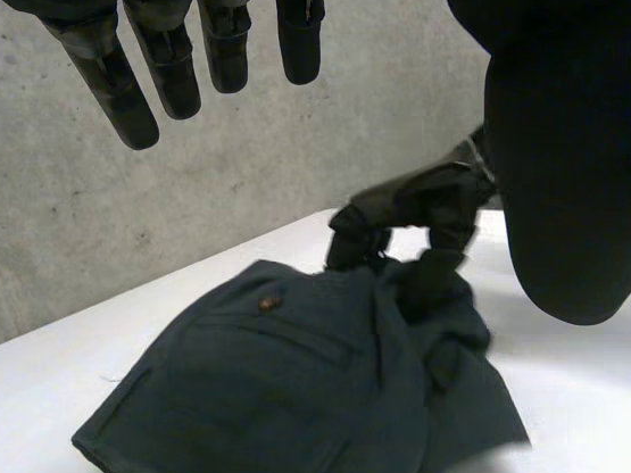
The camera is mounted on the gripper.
(1) Which is closer: the surface at <24, 202>, the surface at <331, 180>?
Solution: Between the surface at <24, 202> and the surface at <331, 180>, the one that comes first in depth is the surface at <24, 202>.
(2) how far is the surface at <33, 113> from the surface at <76, 137> in real life
Solution: From the surface at <76, 137> to the surface at <33, 113> it is 0.060 m.
(3) Tell me: the surface at <76, 137> or the surface at <456, 199>, which is nearer the camera?
Solution: Comparing the surface at <76, 137> and the surface at <456, 199>, the smaller distance from the camera belongs to the surface at <456, 199>.
(4) Please verify whether the lens is less than 1 m from the surface at <33, 113>. Yes or no?
Solution: yes
(5) Taking depth into account, what's the distance between the surface at <564, 375> and the surface at <331, 180>?
Solution: The distance of the surface at <564, 375> from the surface at <331, 180> is about 0.769 m.
(6) Work out how far the surface at <564, 375> is from the camera's viewpoint.
Solution: The camera is separated from the surface at <564, 375> by 0.326 m.
(7) Please determine how far apart the surface at <24, 202> and the surface at <102, 274> are.
Solution: The actual distance between the surface at <24, 202> and the surface at <102, 274> is close to 0.149 m.
